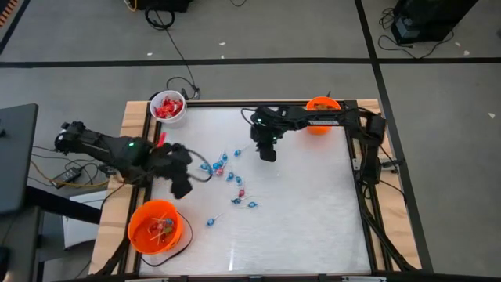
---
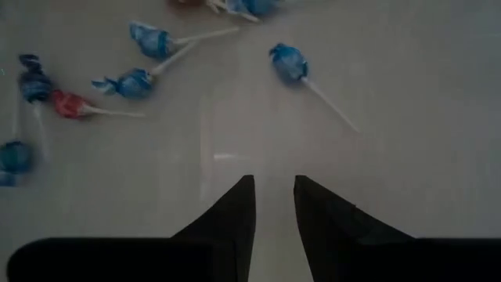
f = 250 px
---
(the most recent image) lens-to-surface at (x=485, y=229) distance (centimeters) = 15.5
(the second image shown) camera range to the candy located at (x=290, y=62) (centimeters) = 17.1
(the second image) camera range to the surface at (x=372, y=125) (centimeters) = 17.4
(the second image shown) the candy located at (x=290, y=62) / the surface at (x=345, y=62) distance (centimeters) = 4.4
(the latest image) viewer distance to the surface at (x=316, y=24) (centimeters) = 19.1
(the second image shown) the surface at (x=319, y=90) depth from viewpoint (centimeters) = 18.3
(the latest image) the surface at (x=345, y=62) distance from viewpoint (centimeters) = 18.3
